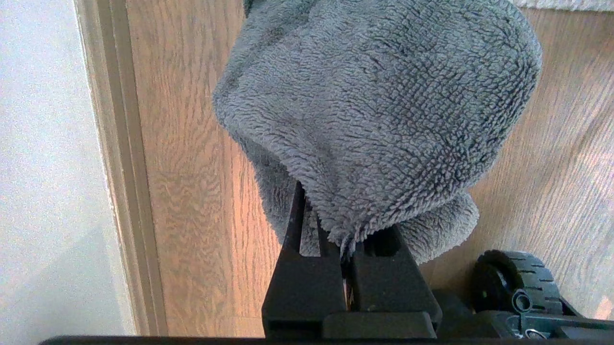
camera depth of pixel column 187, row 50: 0.426m
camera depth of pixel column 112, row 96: 0.418m
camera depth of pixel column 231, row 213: 0.540m
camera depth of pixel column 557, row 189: 0.506m
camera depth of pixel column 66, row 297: 0.421m
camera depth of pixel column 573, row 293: 0.606m
